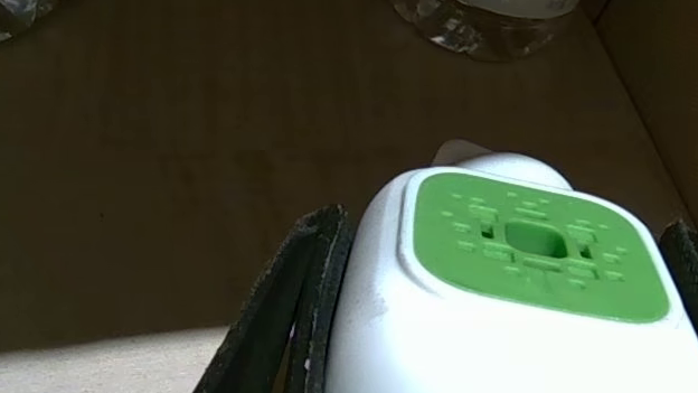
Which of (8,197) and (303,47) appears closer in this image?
(8,197)

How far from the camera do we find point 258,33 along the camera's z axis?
233mm

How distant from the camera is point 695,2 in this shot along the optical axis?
224mm

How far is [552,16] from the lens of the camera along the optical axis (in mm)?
229

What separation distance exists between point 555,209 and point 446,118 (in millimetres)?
133

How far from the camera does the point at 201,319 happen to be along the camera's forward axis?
0.564 feet

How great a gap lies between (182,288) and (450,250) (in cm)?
10.3

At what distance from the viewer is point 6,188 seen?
183 mm

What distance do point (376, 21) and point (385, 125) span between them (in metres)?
0.046

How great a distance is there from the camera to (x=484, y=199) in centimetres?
9.8

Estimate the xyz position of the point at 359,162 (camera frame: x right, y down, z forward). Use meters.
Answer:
(0.003, -0.009, 0.210)

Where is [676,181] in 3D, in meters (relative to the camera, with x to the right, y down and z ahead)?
(0.111, -0.005, 0.234)

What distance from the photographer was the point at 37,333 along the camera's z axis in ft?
0.535

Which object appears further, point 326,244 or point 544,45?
point 544,45

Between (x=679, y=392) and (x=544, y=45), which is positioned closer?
(x=679, y=392)

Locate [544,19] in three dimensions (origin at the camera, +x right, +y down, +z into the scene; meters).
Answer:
(0.063, -0.056, 0.231)

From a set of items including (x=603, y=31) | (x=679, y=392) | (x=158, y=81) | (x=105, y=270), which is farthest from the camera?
(x=603, y=31)

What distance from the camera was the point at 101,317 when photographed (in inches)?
6.61

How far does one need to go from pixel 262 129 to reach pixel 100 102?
0.042m

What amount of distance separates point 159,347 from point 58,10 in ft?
0.359

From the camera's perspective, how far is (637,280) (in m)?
0.088

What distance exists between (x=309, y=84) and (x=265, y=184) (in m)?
0.041

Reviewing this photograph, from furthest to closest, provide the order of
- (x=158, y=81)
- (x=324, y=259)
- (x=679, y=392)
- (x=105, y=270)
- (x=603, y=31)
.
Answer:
(x=603, y=31), (x=158, y=81), (x=105, y=270), (x=324, y=259), (x=679, y=392)
